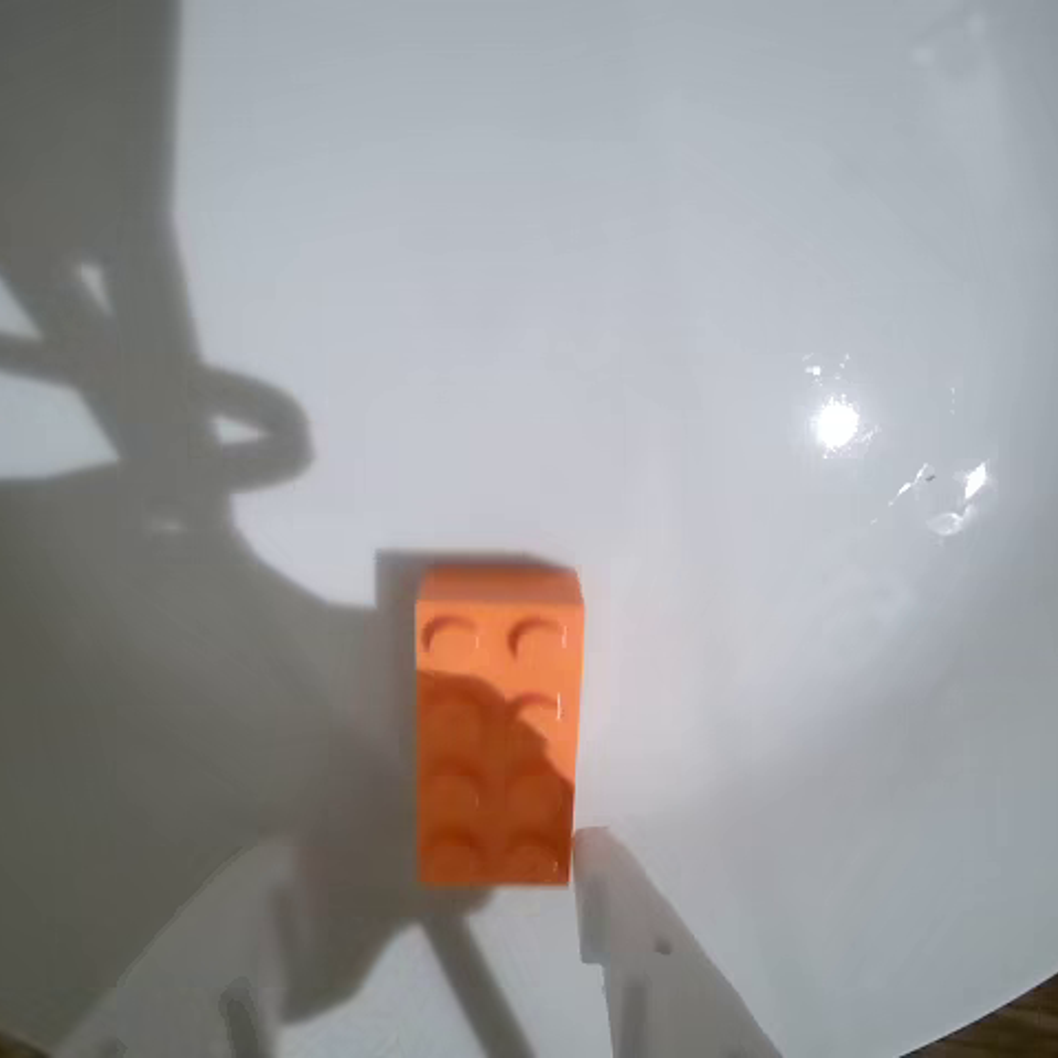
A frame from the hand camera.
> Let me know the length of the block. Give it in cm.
~3.8 cm
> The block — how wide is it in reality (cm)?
~1.8 cm
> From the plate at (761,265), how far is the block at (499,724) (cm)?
~5.7 cm
